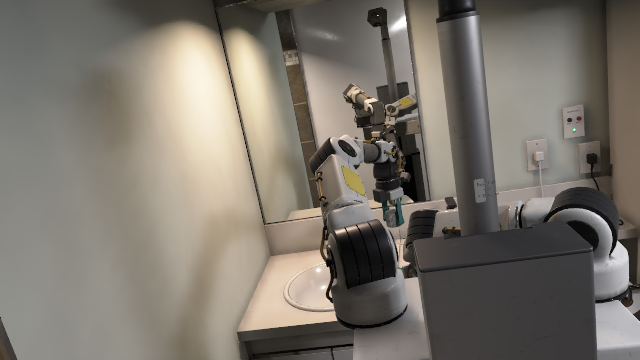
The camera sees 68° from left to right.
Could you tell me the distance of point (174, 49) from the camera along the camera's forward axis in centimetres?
129.6

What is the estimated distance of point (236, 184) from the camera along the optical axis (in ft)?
5.411

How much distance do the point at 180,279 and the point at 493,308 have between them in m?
0.789

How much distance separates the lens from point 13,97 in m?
0.691

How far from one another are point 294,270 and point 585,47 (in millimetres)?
1292

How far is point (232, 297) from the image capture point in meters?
1.444

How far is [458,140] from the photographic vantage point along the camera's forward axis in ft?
2.000

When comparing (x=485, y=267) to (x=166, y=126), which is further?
(x=166, y=126)

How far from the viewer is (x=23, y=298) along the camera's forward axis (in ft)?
2.143

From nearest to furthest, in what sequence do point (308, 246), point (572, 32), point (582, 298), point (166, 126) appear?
point (582, 298), point (166, 126), point (572, 32), point (308, 246)

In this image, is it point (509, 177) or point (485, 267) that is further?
point (509, 177)

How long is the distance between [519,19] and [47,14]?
1436 mm

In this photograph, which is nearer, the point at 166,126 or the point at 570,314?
the point at 570,314

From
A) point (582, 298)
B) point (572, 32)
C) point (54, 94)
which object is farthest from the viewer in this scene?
point (572, 32)

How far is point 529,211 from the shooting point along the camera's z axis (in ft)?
2.526

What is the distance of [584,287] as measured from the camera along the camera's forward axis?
0.532 m

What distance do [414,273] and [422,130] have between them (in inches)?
28.91

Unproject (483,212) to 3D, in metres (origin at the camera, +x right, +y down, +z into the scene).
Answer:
(0.216, 0.043, 0.625)

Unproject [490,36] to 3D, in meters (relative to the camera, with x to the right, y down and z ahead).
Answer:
(0.593, -0.499, 1.644)

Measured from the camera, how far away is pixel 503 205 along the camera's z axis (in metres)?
0.820

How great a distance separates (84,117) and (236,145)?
87.5 centimetres

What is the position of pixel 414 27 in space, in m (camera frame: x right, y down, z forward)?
(0.332, -0.536, 1.659)

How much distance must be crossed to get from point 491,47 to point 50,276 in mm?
1507
